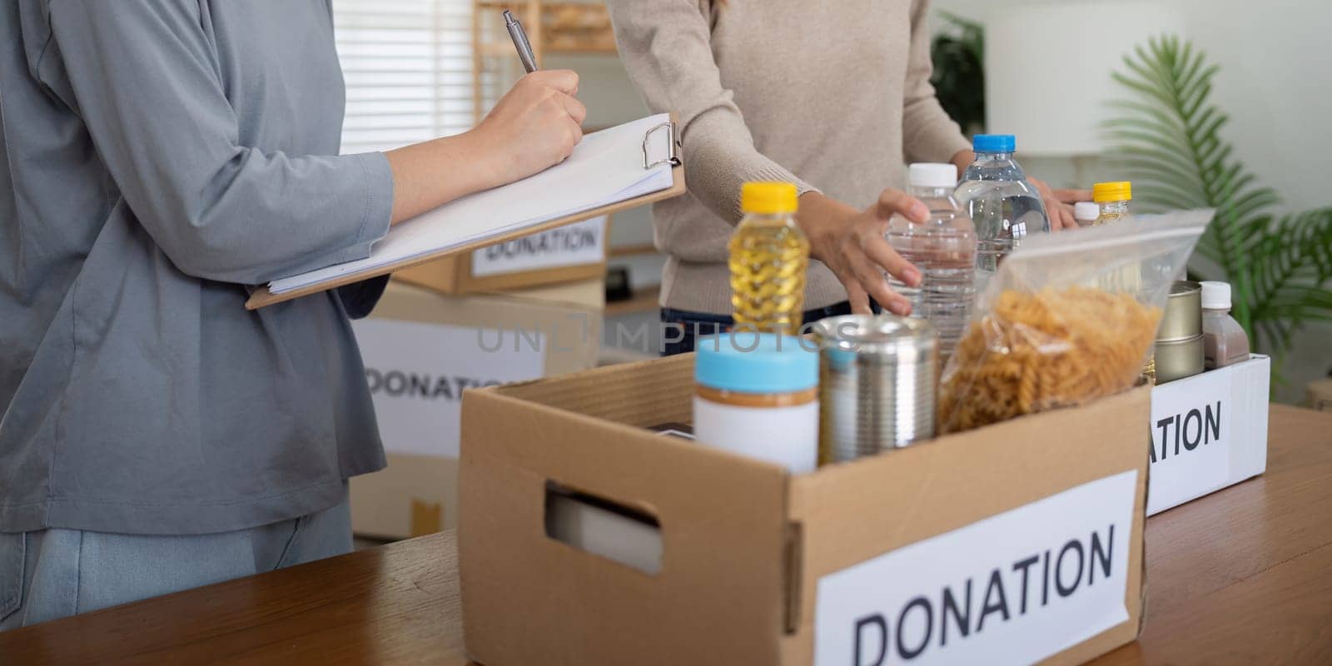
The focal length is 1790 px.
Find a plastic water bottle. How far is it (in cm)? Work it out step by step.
Position in the image: (938, 255)
Edges: (929, 164), (946, 359)
Size in the image = √((946 − 929)² + (359 − 164)²) = 196 px
Actual size ≈ 15.3 cm
Depth = focal length × actual size / size in the image = 1790 × 15.3 / 196 = 139.7 cm
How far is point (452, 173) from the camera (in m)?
1.485
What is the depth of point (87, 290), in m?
1.461
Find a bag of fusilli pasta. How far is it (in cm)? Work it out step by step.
Position in the image: (1067, 320)
Edges: (939, 419), (1209, 211)
Size in the image = √((1209 − 939)² + (419 − 211)²) = 341 px
Actual size ≈ 22.9 cm
Depth = focal length × actual size / size in the image = 1790 × 22.9 / 341 = 120.2 cm
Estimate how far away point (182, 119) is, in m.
1.373
